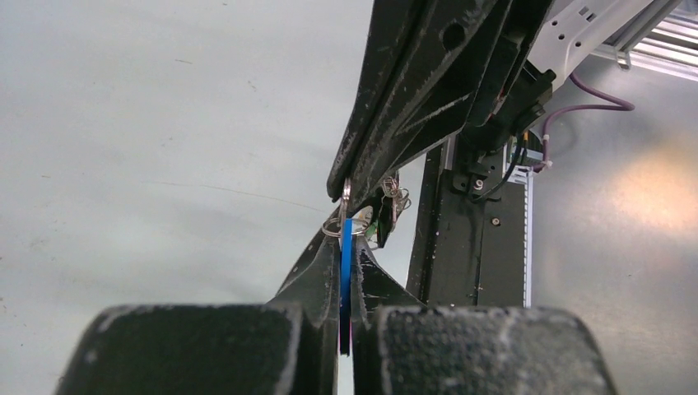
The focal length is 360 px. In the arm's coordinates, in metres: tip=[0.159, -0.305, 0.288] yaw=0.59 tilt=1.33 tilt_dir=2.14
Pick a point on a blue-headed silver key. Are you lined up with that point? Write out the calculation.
Blue-headed silver key: at (346, 263)
Spot straight below the gripper: (326, 323)
Offset right in the image ≈ -0.004 m
Offset up in the image ≈ -0.019 m, ignoring height (the point only appears above the landing spot because of the viewpoint)
Image right, in the arm's axes = (cos(yaw), sin(yaw)) = (cos(0.59), sin(0.59)) = (0.831, 0.556)
Image up, in the arm's axes = (-sin(yaw), cos(yaw)) = (-0.556, 0.831)
Move = offset right × image right + offset up × image up = -0.004 × (0.831, 0.556) + (-0.019) × (-0.556, 0.831) = (0.007, -0.018) m
Goal = tip + move = (0.159, -0.305) + (0.007, -0.018) = (0.166, -0.323) m
Length of the move = √(0.007² + (-0.018)²) = 0.019 m
Lined up (within 0.02 m)? 0.019 < 0.02, so yes
